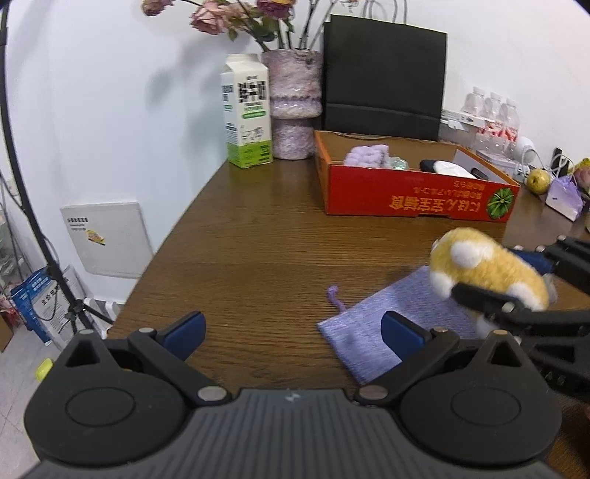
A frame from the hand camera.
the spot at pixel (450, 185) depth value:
33.4 centimetres.
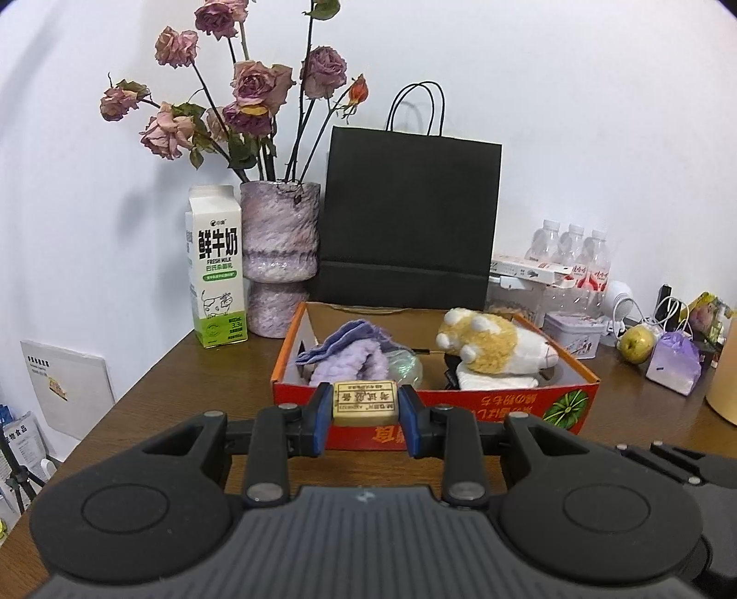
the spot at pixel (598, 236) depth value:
56.8 centimetres.
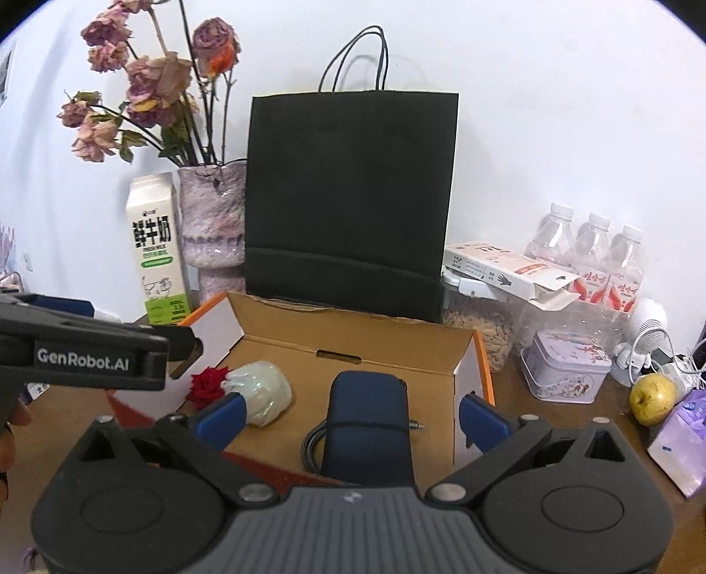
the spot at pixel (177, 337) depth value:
14.8 centimetres.
